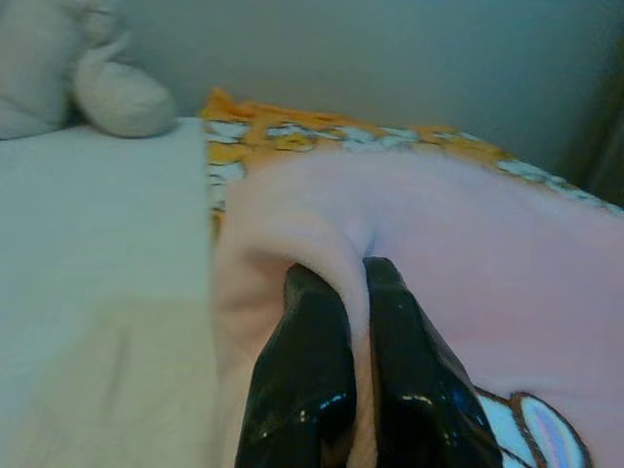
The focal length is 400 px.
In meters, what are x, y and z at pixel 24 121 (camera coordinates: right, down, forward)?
(-0.603, -0.232, 0.818)

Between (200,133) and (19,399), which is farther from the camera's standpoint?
(200,133)

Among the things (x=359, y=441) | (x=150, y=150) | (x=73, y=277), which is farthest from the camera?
(x=150, y=150)

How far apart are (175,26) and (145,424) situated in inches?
35.64

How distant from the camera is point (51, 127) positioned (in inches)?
33.50

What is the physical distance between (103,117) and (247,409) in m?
0.931

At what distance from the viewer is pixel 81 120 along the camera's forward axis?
89.7 cm

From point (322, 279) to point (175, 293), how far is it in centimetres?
41.6

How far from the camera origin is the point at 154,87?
0.859 meters

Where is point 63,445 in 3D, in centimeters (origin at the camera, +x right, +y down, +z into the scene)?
(-19.2, 16.1, 30.2)

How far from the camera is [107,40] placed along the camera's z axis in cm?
83.1

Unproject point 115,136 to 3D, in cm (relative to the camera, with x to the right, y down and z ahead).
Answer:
(-43.1, -20.7, 85.0)

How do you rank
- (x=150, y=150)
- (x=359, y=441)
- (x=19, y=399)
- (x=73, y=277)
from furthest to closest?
(x=150, y=150) → (x=73, y=277) → (x=19, y=399) → (x=359, y=441)

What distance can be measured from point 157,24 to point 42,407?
34.63 inches

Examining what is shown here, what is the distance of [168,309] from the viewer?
0.432 metres

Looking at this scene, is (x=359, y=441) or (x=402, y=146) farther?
(x=402, y=146)

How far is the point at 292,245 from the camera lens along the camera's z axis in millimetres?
91

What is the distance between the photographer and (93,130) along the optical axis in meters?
0.868

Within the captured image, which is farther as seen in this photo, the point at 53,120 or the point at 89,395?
the point at 53,120

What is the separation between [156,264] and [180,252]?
0.037 m

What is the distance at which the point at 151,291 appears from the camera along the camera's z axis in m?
0.456

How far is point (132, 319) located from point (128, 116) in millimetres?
571

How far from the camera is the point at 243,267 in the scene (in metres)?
0.105
